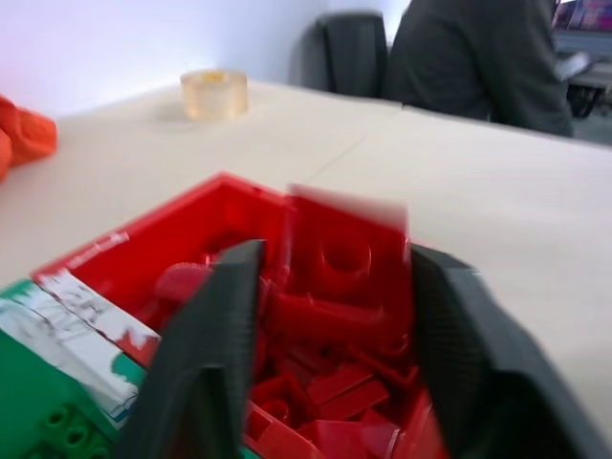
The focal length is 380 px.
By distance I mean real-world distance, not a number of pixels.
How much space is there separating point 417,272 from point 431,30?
2.965ft

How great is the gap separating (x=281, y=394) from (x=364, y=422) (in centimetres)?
4.1

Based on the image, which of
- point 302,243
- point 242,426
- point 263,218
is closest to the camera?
point 242,426

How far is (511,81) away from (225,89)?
595 millimetres

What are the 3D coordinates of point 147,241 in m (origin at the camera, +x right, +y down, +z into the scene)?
(-0.088, 0.006, 0.210)

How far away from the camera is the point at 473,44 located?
0.790 metres

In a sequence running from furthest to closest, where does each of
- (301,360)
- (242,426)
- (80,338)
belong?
(301,360) → (80,338) → (242,426)

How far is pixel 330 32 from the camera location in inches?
38.14

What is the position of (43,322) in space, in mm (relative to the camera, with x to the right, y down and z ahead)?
(-105, 37, 149)

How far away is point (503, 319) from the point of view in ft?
0.218

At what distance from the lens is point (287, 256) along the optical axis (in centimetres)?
9.5

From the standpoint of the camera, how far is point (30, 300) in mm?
158

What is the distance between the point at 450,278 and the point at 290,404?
12.1 centimetres

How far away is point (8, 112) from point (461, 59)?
2.708 feet

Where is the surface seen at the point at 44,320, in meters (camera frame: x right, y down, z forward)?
(-0.105, 0.037, 0.150)

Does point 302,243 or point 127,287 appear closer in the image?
point 302,243

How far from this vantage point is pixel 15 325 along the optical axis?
149 mm

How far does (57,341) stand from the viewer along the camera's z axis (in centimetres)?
14.2

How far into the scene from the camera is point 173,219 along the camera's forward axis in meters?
0.222

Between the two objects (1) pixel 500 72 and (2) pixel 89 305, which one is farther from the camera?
(1) pixel 500 72

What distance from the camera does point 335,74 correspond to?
40.73 inches

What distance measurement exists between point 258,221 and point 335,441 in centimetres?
14.1
